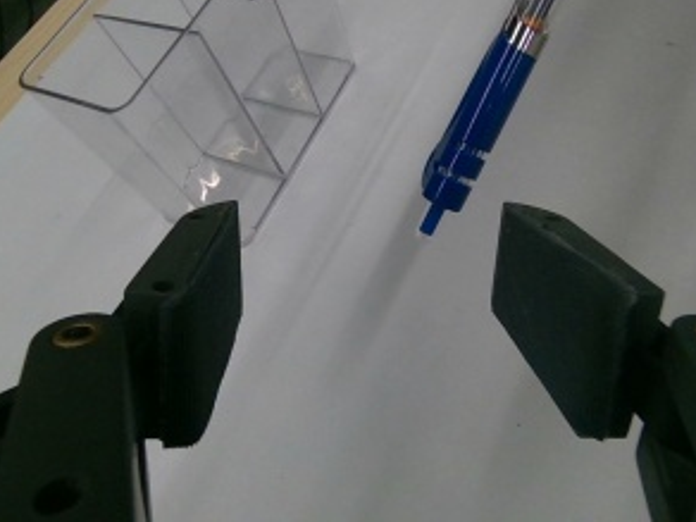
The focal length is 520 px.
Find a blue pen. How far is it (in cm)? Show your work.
Pixel: (454, 168)
Opposite edges: (474, 75), (517, 96)
Apparent size = √((517 - 474)² + (96 - 75)²) = 48 px
Actual size ≈ 1.2 cm
Depth = focal length × actual size / apparent size = 520 × 1.2 / 48 = 13.0 cm
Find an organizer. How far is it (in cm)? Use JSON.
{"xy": [196, 98], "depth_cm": 19.4}
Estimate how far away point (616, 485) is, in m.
0.17
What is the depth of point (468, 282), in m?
0.22
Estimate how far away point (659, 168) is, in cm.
21.9
